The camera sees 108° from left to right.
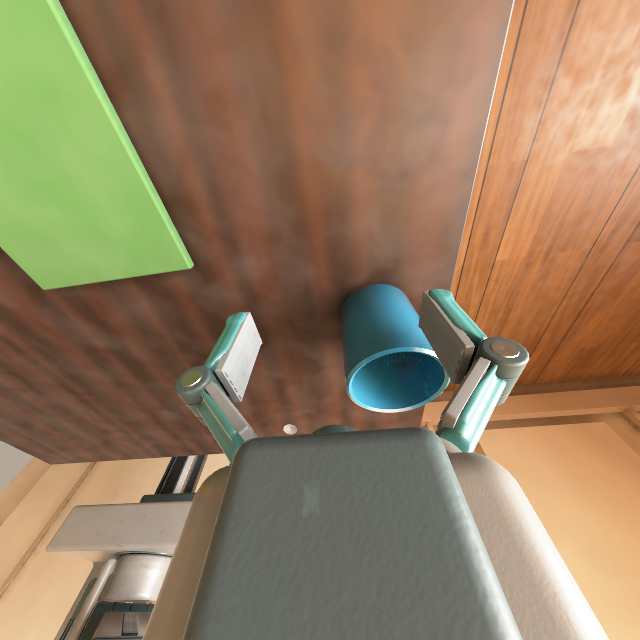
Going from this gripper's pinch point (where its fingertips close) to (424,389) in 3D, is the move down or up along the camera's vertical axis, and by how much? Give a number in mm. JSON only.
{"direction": "down", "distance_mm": 54}

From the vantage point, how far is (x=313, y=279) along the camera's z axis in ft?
0.668

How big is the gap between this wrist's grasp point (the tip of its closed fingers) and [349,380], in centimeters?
4.6

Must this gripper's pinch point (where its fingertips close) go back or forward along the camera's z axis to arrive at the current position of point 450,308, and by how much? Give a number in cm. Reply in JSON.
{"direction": "back", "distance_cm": 2.9}

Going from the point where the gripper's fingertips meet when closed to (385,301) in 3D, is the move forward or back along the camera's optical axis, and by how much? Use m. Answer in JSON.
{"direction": "forward", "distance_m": 0.042}

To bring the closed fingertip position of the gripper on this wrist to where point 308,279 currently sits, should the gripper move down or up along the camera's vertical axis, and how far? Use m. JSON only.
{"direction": "up", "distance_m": 0.034}

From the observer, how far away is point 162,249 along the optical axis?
18.0cm

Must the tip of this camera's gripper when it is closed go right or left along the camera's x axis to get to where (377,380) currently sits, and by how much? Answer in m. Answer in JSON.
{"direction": "right", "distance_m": 0.040}

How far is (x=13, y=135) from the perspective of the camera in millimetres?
138

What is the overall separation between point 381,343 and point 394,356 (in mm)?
78

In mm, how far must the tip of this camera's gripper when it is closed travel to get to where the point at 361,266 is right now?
79

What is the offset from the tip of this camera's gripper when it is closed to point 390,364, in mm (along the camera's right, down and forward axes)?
(54, 42, 72)

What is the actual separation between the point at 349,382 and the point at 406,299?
87mm

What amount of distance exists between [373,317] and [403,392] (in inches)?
2.69

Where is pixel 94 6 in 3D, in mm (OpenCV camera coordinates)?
(-111, -155, 114)

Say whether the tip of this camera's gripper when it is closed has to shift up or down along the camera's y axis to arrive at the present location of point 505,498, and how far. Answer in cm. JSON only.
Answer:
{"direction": "down", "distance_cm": 3.4}

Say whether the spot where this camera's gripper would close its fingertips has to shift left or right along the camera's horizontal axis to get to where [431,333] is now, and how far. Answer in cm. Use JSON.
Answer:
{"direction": "right", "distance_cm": 4.8}

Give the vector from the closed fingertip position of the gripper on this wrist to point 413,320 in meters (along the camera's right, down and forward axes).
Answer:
(0.056, 0.002, 0.026)

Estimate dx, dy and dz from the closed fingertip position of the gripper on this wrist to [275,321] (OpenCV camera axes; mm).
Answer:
(-54, 3, 96)

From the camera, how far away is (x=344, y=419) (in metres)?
0.344
